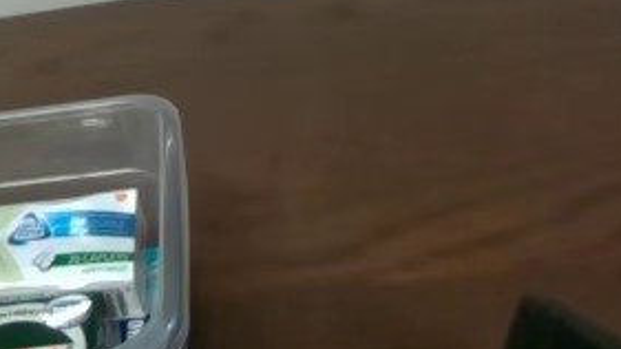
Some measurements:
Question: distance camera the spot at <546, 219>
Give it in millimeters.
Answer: 363 millimeters

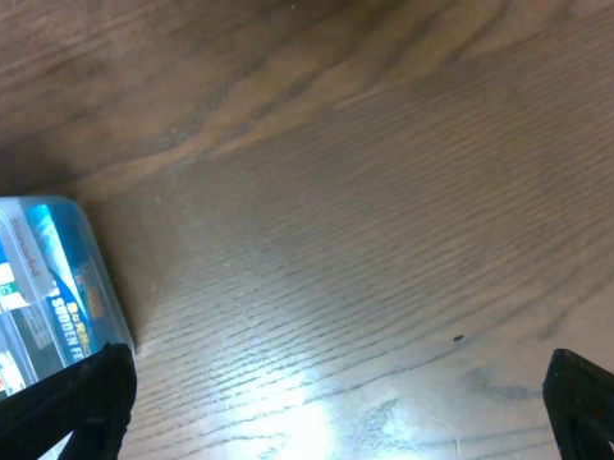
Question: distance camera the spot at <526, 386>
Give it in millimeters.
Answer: 255 millimeters

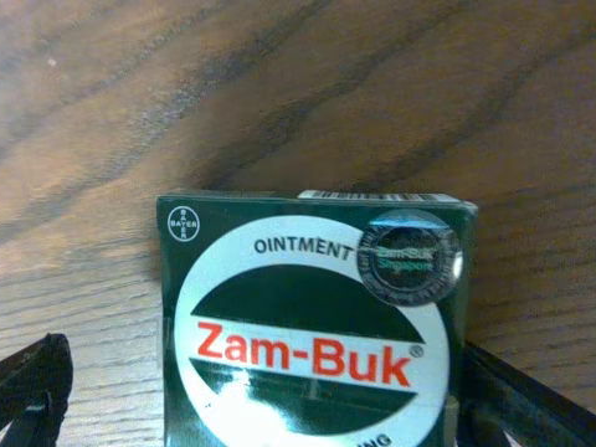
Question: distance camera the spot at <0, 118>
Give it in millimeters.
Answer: 118 millimeters

